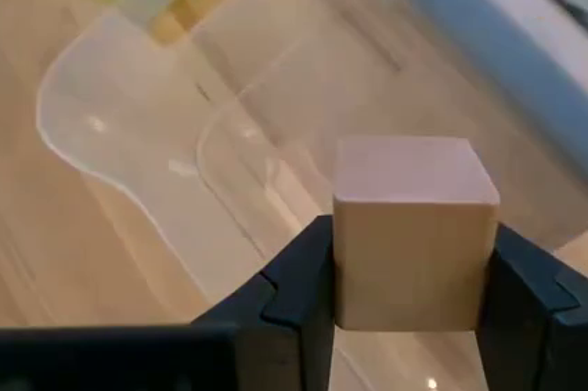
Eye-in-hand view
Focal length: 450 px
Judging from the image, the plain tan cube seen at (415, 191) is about 1.7 in long.
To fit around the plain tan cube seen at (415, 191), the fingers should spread 1.1 in.
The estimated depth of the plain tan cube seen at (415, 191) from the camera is 3.2 in.
